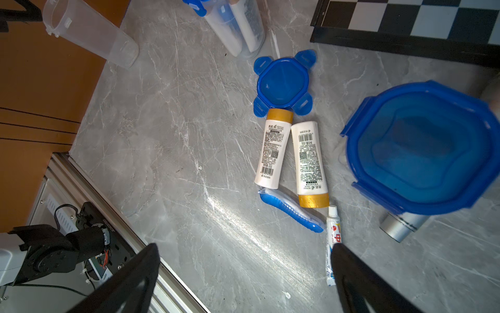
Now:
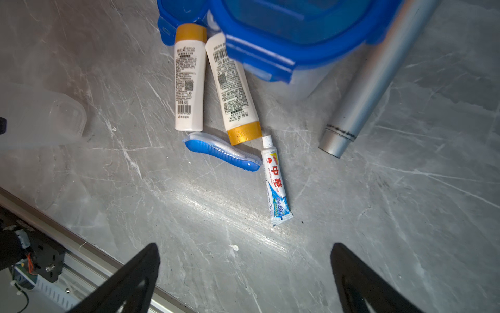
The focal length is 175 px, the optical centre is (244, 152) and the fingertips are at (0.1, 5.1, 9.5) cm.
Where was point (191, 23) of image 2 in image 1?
[283, 109]
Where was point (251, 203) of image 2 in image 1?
[309, 258]
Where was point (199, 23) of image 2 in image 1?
[289, 109]
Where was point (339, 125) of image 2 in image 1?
[403, 216]
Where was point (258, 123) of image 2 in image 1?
[327, 195]
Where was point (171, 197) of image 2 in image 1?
[236, 234]
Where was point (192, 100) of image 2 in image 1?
[275, 165]
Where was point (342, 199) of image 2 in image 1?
[397, 278]
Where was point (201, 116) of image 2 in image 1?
[279, 177]
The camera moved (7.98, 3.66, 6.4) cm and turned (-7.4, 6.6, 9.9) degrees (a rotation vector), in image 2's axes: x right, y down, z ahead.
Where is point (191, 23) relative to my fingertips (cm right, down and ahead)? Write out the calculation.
Same point in image 1: (283, 109)
Lens distortion: small
Corrected for the turn = (283, 109) rotated by (7.4, -6.6, -9.9) degrees = (253, 81)
Disparity in x = 253 - 191 = 62 px
Pixels from centre = 253 - 244 = 9 px
Depth = (focal length × move right - pixels from centre × move ahead) / disparity = (175 × 7.98 - 9 × 6.4) / 62 = (1396.5 - 57.6) / 62 = 1338.9 / 62 = 21.6 cm
Right of the camera ≈ -6.5 cm
Down from the camera ≈ -14.8 cm
From the fingertips = (right, down, depth) - fingertips = (-6.5, -14.8, 21.6) - (0.1, 5.1, 9.5) = (-6.6, -19.9, 12.1) cm
Between the fingers? no
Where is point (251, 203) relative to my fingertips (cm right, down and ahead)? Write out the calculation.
Same point in image 1: (309, 258)
Lens distortion: small
Corrected for the turn = (309, 258) rotated by (7.4, -6.6, -9.9) degrees = (297, 216)
Disparity in x = 297 - 251 = 46 px
Pixels from centre = 297 - 244 = 53 px
Depth = (focal length × move right - pixels from centre × move ahead) / disparity = (175 × 7.98 - 53 × 6.4) / 46 = (1396.5 - 339.2) / 46 = 1057.3 / 46 = 23.0 cm
Right of the camera ≈ 0.9 cm
Down from the camera ≈ 6.2 cm
From the fingertips = (right, down, depth) - fingertips = (0.9, 6.2, 23.0) - (0.1, 5.1, 9.5) = (0.8, 1.1, 13.5) cm
Between the fingers? no
